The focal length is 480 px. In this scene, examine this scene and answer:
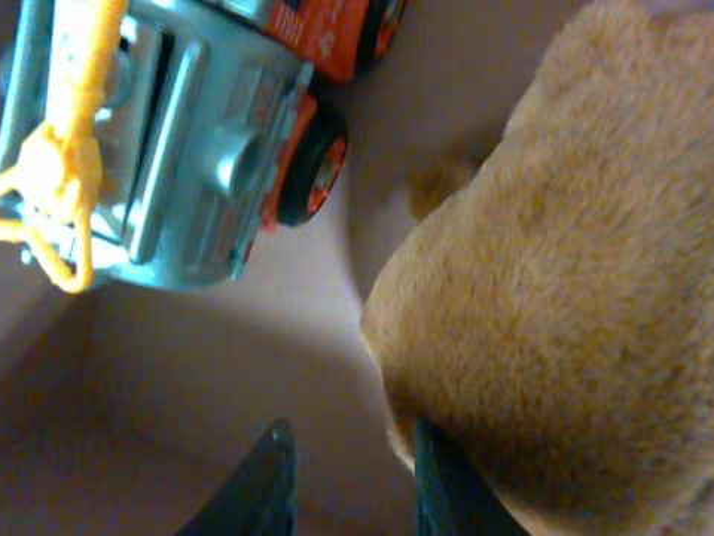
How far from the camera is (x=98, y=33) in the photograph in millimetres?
72

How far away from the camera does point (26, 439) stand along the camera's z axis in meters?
0.149

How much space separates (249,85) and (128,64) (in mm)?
21

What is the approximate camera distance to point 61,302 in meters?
0.152

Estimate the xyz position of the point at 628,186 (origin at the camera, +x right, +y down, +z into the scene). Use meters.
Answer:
(0.045, -0.014, 0.081)

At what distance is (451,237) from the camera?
0.093m

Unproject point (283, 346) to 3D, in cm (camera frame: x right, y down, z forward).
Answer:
(-2.4, 2.6, 15.9)

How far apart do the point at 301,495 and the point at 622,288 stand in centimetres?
13.6

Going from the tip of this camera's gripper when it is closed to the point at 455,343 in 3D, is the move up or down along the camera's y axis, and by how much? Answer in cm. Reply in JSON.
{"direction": "up", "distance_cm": 2.1}

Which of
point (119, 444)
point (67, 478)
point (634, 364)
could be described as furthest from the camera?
point (119, 444)

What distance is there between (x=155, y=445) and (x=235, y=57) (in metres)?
0.141

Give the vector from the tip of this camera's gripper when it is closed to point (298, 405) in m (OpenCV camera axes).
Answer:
(-0.017, 0.012, 0.068)

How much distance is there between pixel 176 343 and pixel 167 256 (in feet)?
0.269

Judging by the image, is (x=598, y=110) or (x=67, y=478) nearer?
(x=598, y=110)

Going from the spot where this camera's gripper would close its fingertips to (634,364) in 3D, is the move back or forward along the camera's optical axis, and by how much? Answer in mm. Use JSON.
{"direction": "back", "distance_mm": 20}

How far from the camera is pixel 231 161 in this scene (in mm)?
87

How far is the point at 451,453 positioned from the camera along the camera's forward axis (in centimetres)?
7.6

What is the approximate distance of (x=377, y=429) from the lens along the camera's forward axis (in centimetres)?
16.1

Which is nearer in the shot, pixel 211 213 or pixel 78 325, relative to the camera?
pixel 211 213

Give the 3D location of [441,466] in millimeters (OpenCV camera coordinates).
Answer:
(13, 30, 73)

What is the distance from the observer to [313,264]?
15.2 centimetres

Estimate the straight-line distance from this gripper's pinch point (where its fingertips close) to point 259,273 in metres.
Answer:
0.074

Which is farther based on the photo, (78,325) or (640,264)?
(78,325)

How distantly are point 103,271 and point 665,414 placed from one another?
0.098 metres

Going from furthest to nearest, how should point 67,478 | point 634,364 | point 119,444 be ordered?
point 119,444, point 67,478, point 634,364

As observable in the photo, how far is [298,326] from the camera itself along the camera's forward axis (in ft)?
0.515

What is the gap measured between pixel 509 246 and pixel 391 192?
6.3 centimetres
